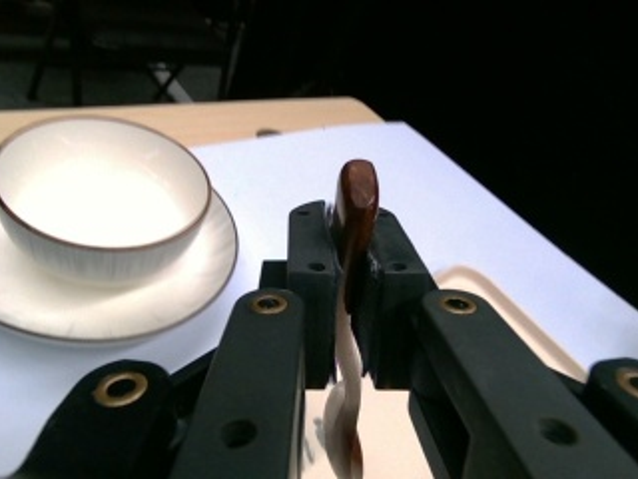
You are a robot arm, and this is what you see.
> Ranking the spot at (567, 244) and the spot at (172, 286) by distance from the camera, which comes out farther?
That would be the spot at (567, 244).
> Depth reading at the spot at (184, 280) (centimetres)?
29.0 centimeters, roughly.
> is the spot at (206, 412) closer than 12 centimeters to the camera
Yes
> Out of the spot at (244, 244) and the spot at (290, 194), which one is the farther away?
The spot at (290, 194) is farther.
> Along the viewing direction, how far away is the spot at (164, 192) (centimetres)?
Its depth is about 28.8 centimeters.
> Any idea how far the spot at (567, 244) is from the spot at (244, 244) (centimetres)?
My estimate is 98.7 centimeters.
